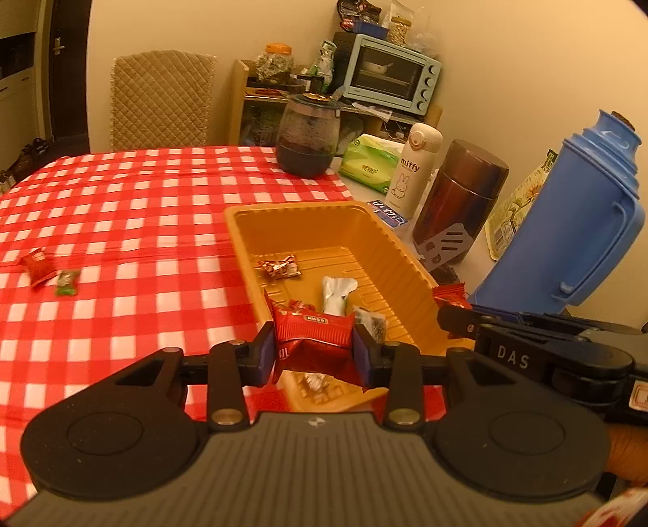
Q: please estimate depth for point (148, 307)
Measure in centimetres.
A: 30.2 centimetres
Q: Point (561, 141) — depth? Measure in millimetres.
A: 676 millimetres
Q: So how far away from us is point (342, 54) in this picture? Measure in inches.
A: 42.8 inches
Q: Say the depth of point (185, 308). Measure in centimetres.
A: 31.5 centimetres
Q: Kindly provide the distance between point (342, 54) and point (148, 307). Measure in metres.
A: 1.250 metres
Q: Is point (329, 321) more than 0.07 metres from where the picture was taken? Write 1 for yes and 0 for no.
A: 1
